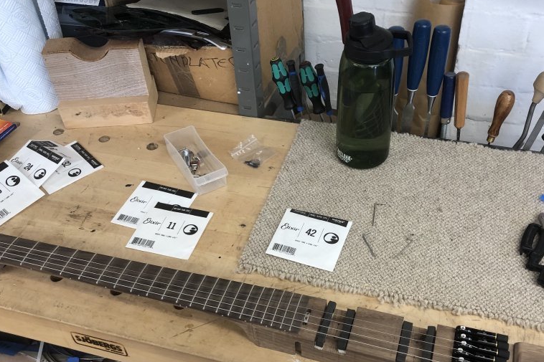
**Question:** gripper aperture needed for the green water bottle seen at [366, 92]?
1: 18.5 centimetres
2: 8.0 centimetres
3: 28.0 centimetres
4: 12.2 centimetres
**Answer:** 2

**Question:** How far does the wooden block seen at [96, 69] extend at its longest?
1: 25.9 centimetres
2: 39.4 centimetres
3: 60.0 centimetres
4: 17.0 centimetres
**Answer:** 4

**Question:** How far off is the guitar string seen at [206, 303] from the green water bottle seen at [366, 92]?
1: 21.0 centimetres
2: 38.5 centimetres
**Answer:** 2

**Question:** Let me know the length of the green water bottle seen at [366, 92].
1: 34.3 centimetres
2: 80.1 centimetres
3: 22.5 centimetres
4: 52.4 centimetres
**Answer:** 3

